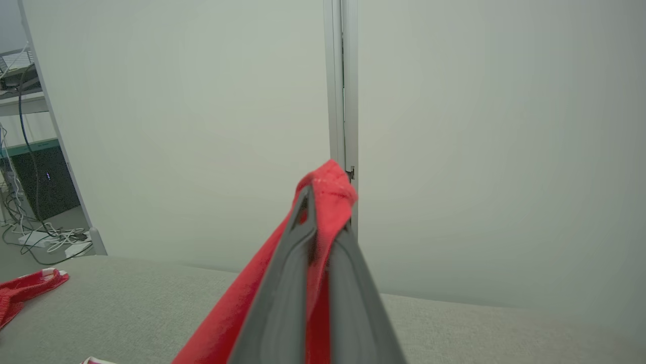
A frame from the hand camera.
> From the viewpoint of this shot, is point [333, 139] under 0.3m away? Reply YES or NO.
NO
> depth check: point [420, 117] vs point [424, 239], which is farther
point [424, 239]
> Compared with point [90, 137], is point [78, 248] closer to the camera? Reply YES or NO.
NO
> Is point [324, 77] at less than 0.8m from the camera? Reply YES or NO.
YES
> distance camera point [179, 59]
around 0.63m
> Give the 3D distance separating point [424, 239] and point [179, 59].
around 0.77m
